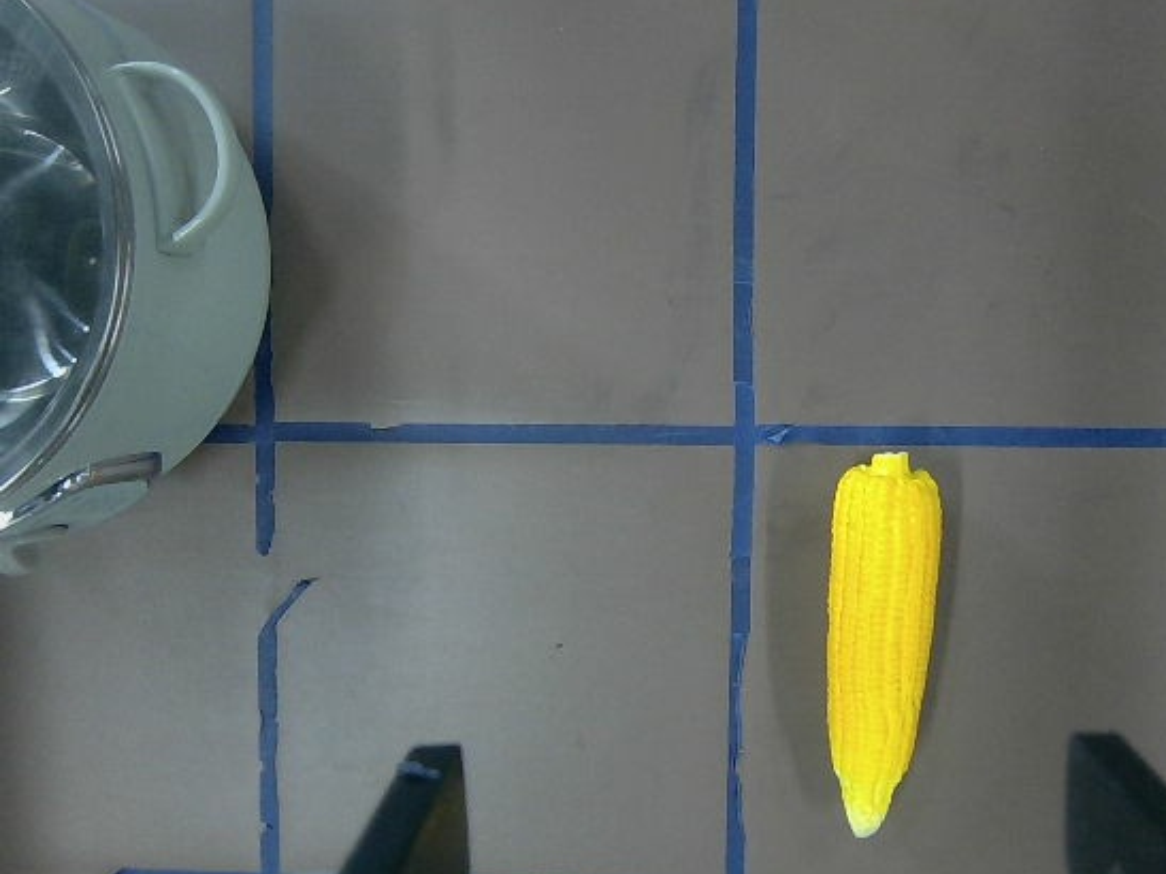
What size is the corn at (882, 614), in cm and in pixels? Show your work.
Real span ~ 18.8 cm
Edge pixels: (870, 835), (891, 452)
Span in the image = sqrt((891 - 870)**2 + (835 - 452)**2) = 384 px
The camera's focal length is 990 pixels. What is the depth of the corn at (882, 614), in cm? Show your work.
Distance from the camera = focal length * real span / span in the image = 990 * 18.8 / 384 = 48.5 cm
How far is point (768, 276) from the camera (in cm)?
49.5
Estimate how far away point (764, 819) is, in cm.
51.0
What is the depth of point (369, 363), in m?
0.50
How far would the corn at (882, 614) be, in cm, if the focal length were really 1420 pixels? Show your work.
Distance from the camera = focal length * real span / span in the image = 1420 * 18.8 / 384 = 69.5 cm
